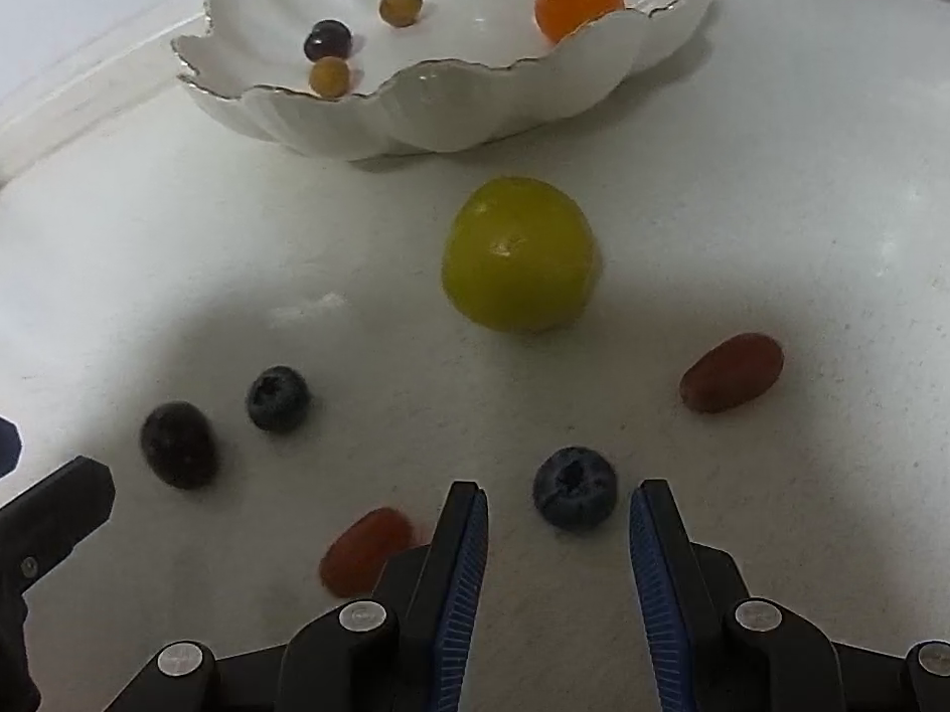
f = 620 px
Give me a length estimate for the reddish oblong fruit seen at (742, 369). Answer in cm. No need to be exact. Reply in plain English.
3cm.
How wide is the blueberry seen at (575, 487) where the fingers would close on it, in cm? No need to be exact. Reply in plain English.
2cm wide.
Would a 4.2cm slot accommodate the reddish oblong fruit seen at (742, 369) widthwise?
yes
